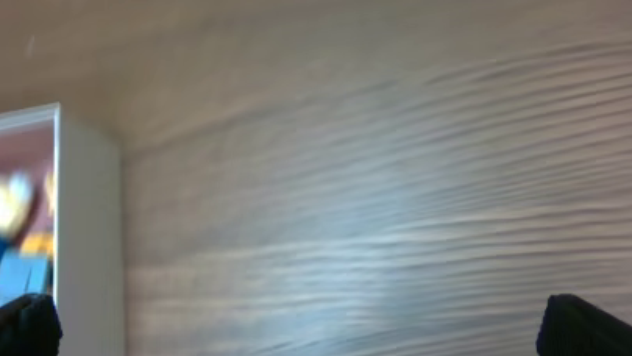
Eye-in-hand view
Camera-to-spot at (83, 116) range? (in centimetres) Answer: 45.5 cm
Camera-to-spot at (412, 350) range? (in centimetres) Answer: 37.3 cm
Camera-to-spot at (540, 188) range? (in centimetres) Answer: 38.7 cm
Camera-to-spot at (92, 320) range? (in centimetres) Answer: 35.9 cm
Camera-to-spot at (565, 281) range? (in centimetres) Answer: 37.0 cm
Camera-to-spot at (355, 316) range? (in centimetres) Answer: 38.4 cm
